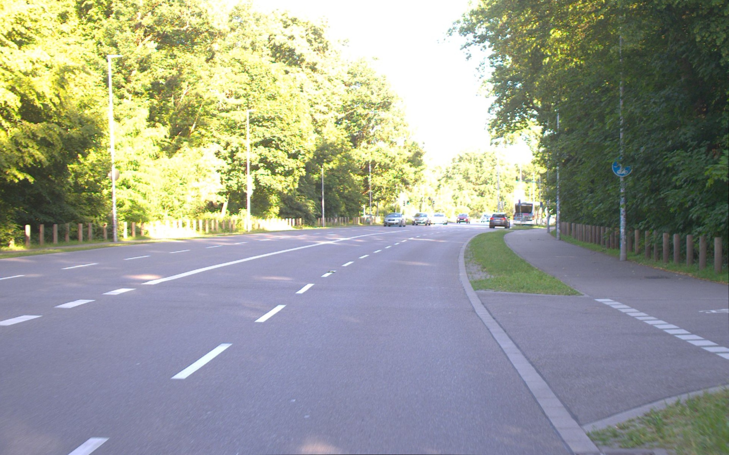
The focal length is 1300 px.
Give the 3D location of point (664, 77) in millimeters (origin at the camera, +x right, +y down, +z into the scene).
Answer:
(7647, -3664, 32927)

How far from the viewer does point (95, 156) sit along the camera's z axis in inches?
2178

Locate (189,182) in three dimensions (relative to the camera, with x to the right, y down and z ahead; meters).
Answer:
(-10.37, -2.41, 78.16)

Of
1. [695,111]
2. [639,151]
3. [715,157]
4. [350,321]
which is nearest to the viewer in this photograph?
[350,321]

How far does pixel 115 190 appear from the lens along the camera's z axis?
6100cm

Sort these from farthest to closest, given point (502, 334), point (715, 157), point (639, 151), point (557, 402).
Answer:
point (639, 151)
point (715, 157)
point (502, 334)
point (557, 402)

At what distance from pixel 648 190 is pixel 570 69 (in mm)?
9117

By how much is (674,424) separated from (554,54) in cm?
4295

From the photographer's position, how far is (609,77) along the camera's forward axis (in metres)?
43.7

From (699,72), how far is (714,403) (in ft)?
82.2

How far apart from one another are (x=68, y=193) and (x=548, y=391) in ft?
154

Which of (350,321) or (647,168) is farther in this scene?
(647,168)

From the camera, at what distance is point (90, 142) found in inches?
1829

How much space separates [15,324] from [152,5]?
196ft

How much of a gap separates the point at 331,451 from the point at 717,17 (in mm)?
22465

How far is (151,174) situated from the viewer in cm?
6989

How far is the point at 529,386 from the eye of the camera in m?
11.4

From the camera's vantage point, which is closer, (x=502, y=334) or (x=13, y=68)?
(x=502, y=334)

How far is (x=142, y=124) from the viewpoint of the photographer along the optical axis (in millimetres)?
67562

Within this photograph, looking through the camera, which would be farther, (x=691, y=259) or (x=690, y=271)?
(x=691, y=259)

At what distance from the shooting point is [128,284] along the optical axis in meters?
23.7

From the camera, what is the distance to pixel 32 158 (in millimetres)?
42661

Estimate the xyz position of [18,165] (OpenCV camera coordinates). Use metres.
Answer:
(-11.12, -1.83, 42.13)
